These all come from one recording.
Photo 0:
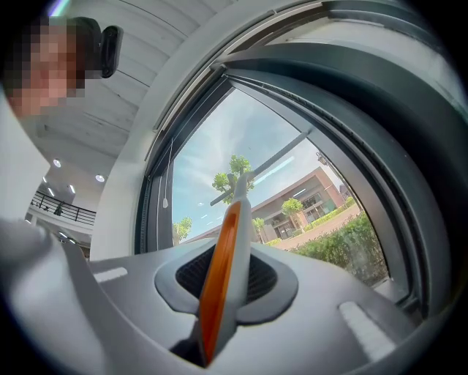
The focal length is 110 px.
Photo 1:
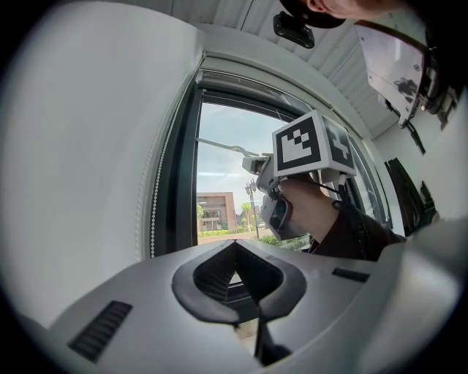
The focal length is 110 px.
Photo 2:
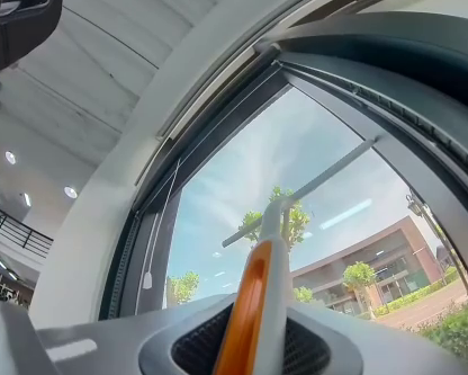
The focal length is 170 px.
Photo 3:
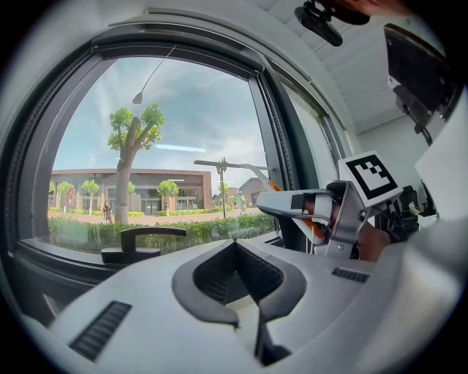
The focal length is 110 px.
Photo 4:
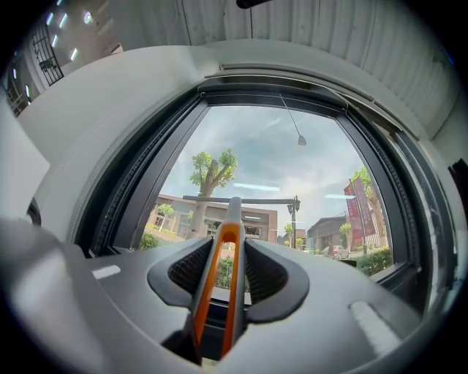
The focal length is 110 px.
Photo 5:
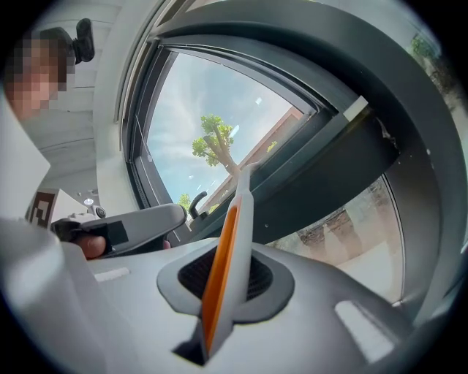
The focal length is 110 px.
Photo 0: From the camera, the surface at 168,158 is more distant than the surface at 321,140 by 19.5 inches.
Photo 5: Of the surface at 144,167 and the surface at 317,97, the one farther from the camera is the surface at 144,167.
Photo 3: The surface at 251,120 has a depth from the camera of 15.9 inches.
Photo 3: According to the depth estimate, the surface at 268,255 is 2.8 inches from the camera.
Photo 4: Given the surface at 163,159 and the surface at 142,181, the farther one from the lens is the surface at 163,159.
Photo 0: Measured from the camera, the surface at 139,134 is 34.1 inches away.
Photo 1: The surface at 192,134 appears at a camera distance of 11.2 inches.
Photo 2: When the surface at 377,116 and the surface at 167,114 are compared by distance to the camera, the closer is the surface at 377,116.
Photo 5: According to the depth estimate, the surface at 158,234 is 3.5 inches from the camera.
